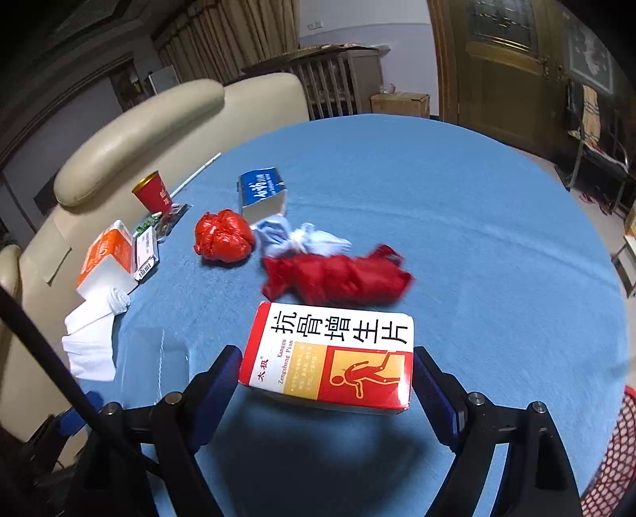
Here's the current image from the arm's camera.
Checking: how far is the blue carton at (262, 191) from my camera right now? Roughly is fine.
Around 28 cm.

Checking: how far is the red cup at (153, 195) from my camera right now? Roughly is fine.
Around 37 cm.

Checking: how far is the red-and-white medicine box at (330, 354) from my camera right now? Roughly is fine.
Around 11 cm.

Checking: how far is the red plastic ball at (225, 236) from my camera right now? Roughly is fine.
Around 24 cm.

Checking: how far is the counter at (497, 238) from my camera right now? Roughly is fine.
Around 21 cm.

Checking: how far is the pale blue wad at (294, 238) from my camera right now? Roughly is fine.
Around 21 cm.

